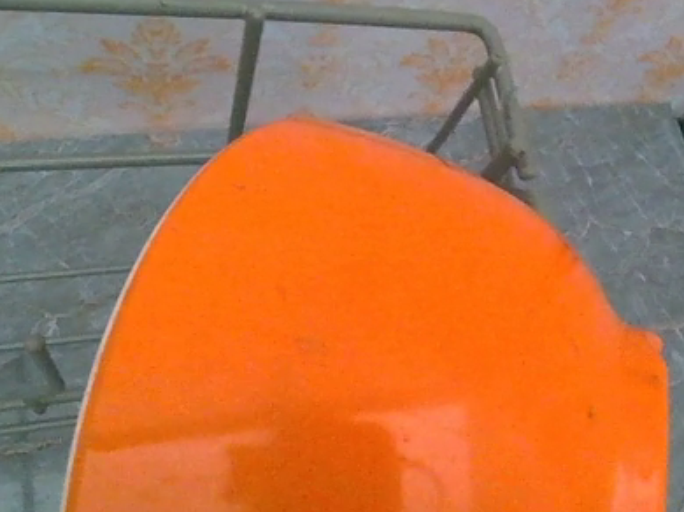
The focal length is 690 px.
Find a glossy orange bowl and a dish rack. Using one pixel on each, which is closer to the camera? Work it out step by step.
Glossy orange bowl: at (369, 437), depth: about 7.0 cm
Dish rack: at (176, 9), depth: about 15.2 cm
Compare the depths: 7.0 < 15.2
Closer: glossy orange bowl
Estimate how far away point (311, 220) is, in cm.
8.0
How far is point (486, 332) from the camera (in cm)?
7.9
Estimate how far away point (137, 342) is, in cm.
6.9
